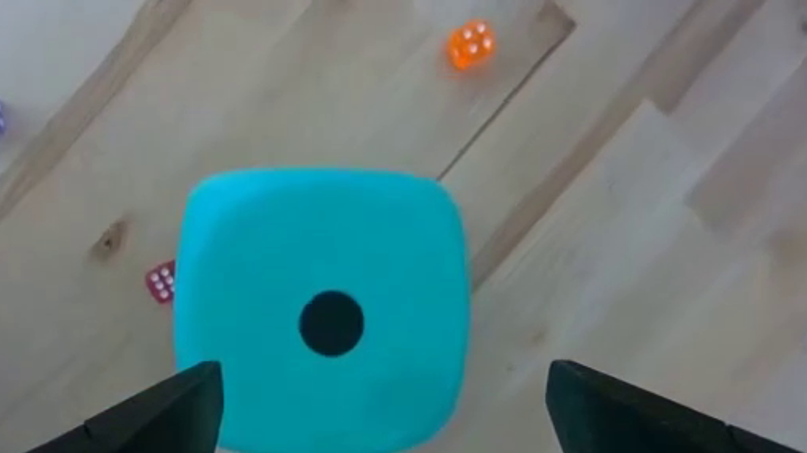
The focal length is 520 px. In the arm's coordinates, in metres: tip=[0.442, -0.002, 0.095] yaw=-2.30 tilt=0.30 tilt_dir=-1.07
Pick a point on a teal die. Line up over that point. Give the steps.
Teal die: pixel (322, 260)
Going straight down, the gripper lands at: (370, 354)
Gap right in the image ~ -0.013 m
Gap up in the image ~ 0.025 m
Image right, in the arm's axes = (cos(yaw), sin(yaw)) = (cos(-2.30), sin(-2.30)) = (-0.666, -0.746)
Image up, in the arm's axes = (-sin(yaw), cos(yaw)) = (0.746, -0.666)
Move = gap right * image right + gap up * image up = -0.013 * (-0.666, -0.746) + 0.025 * (0.746, -0.666) = (0.027, -0.007) m
Target = tip + move = (0.442, -0.002) + (0.027, -0.007) = (0.469, -0.009) m
Distance to move = sqrt(0.027**2 + (-0.007)**2) = 0.028 m
Already lined up (within 0.02 m)? 0.028 >= 0.02, so no
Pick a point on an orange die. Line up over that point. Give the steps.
Orange die: pixel (473, 41)
Going straight down, the gripper lands at: (370, 354)
Gap right in the image ~ 0.052 m
Gap up in the image ~ 0.112 m
Image right, in the arm's axes = (cos(yaw), sin(yaw)) = (cos(-2.30), sin(-2.30)) = (-0.666, -0.746)
Image up, in the arm's axes = (-sin(yaw), cos(yaw)) = (0.746, -0.666)
Move = gap right * image right + gap up * image up = 0.052 * (-0.666, -0.746) + 0.112 * (0.746, -0.666) = (0.049, -0.113) m
Target = tip + move = (0.442, -0.002) + (0.049, -0.113) = (0.491, -0.115) m
Distance to move = sqrt(0.049**2 + (-0.113)**2) = 0.123 m
Already lined up (within 0.02 m)? 0.123 >= 0.02, so no
